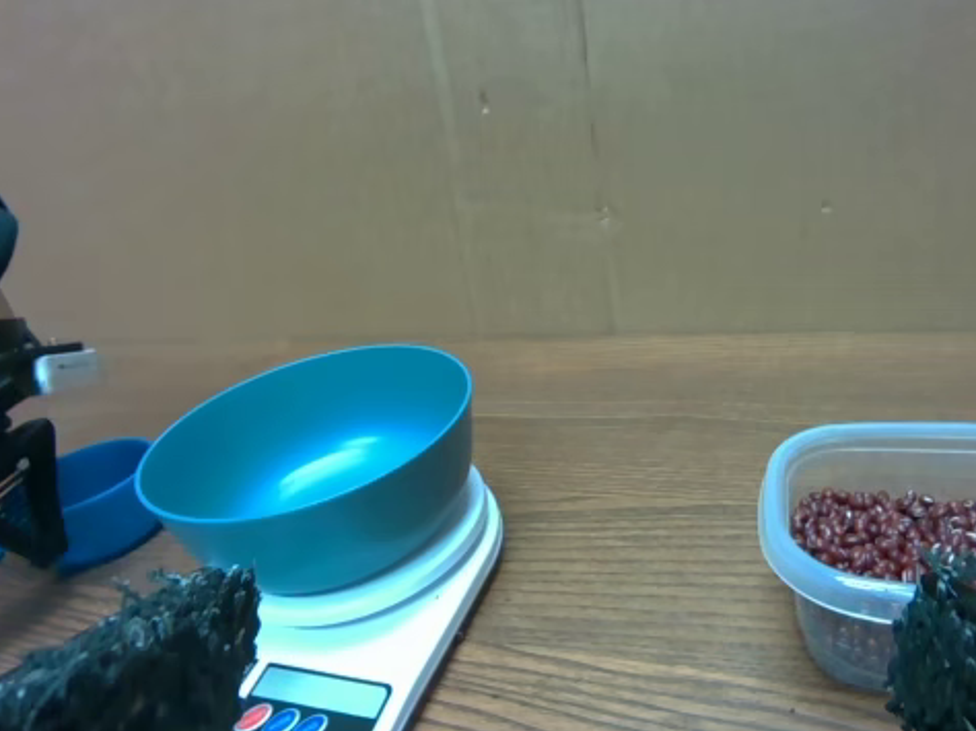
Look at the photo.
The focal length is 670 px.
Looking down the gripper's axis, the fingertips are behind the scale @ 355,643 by 153 mm.
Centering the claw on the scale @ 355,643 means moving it 108 mm to the left and 177 mm down.
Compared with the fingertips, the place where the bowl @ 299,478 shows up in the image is higher.
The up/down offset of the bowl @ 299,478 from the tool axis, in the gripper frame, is 161 mm down.
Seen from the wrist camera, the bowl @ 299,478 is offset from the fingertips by 175 mm to the left.
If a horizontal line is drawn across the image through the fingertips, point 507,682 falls below it.
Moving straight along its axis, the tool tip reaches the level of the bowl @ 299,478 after 263 mm.
